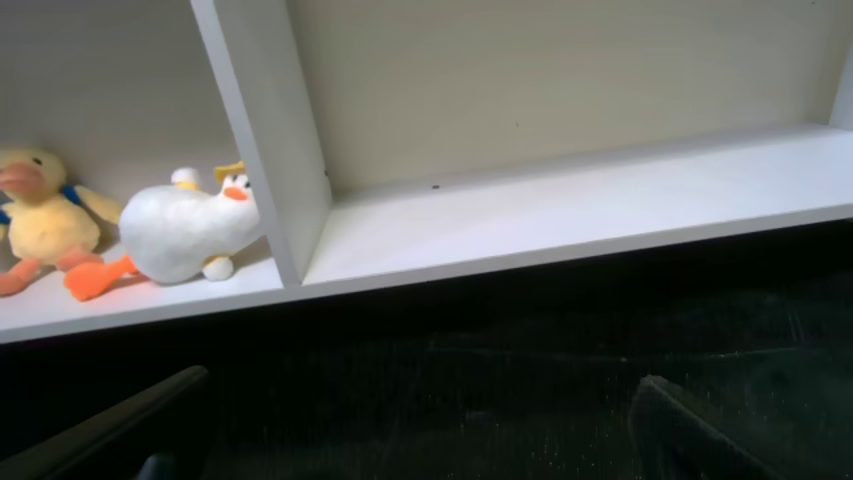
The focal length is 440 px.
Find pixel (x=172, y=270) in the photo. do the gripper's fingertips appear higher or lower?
The gripper's fingertips are lower in the photo.
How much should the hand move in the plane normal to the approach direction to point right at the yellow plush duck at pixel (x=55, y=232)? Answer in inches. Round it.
It's 13 inches left and 4 inches down in the gripper's frame.
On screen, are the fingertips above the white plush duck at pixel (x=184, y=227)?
No.
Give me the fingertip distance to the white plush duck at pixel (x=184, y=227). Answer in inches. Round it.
roughly 12 inches
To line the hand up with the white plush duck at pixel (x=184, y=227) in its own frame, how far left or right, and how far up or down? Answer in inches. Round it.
To center the white plush duck at pixel (x=184, y=227) on the tool axis, the gripper moves 7 inches left and 3 inches down.
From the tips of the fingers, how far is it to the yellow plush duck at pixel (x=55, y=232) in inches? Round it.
18 inches, roughly.
